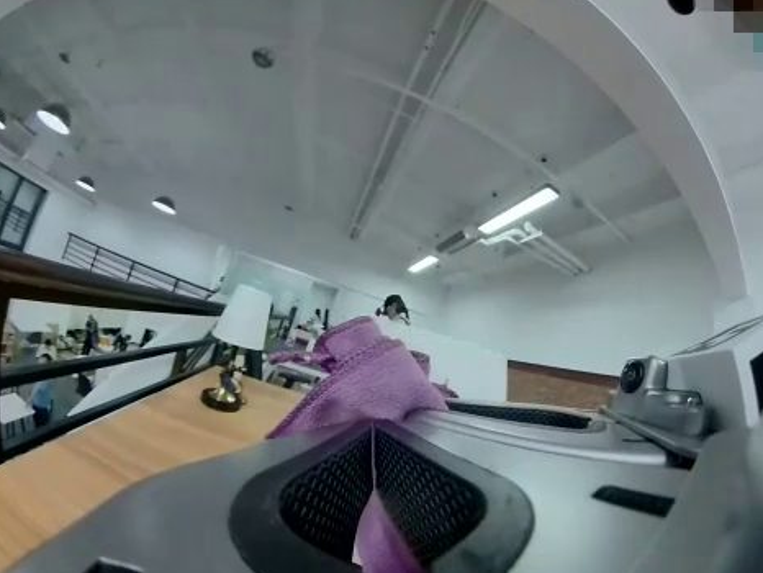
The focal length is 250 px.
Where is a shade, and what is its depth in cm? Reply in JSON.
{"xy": [244, 321], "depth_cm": 67.4}
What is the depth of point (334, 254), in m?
6.264
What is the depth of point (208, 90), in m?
2.578
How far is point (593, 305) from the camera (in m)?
2.631
